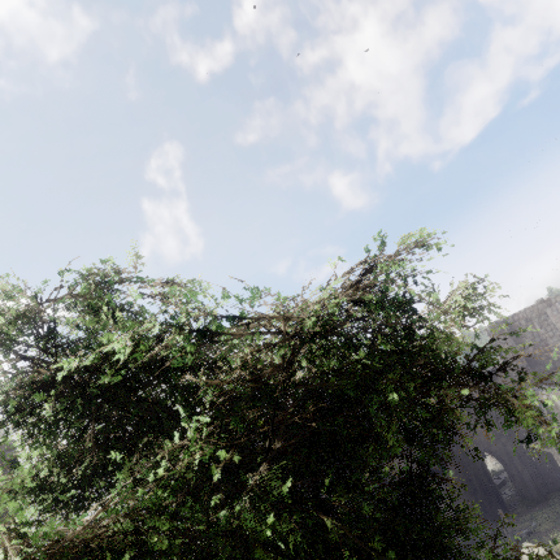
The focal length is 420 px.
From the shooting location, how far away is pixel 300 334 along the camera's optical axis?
13.9 feet

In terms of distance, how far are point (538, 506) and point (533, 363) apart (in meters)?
10.7

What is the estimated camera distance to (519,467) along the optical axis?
1359 inches

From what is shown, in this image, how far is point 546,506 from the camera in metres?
31.5

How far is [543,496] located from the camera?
3353cm

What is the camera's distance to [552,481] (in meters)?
33.9

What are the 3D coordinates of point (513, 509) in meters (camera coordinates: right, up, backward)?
(18.77, -17.99, -34.02)

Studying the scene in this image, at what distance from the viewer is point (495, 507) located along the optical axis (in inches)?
1364

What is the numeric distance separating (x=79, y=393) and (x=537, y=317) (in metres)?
39.7

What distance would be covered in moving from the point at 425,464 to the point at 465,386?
8.85 feet

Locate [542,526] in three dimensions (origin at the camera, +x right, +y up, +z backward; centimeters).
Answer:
(1656, -1521, -2678)

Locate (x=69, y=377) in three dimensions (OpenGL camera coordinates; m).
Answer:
(-2.71, -1.22, -5.78)

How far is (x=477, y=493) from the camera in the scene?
1365 inches

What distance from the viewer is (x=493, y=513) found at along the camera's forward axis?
34.3 metres

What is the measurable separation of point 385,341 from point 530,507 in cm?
3556

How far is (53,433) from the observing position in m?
5.92
